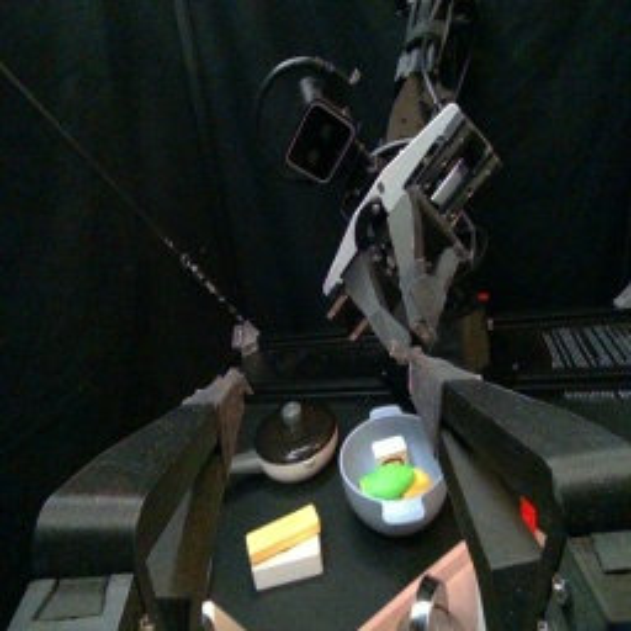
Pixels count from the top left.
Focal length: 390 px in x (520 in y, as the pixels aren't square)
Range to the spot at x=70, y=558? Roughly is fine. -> about 7 cm
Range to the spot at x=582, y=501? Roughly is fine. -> about 7 cm
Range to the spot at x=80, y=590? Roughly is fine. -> about 7 cm
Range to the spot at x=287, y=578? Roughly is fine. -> about 45 cm
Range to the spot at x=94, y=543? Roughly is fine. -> about 7 cm
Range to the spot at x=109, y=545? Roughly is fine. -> about 7 cm
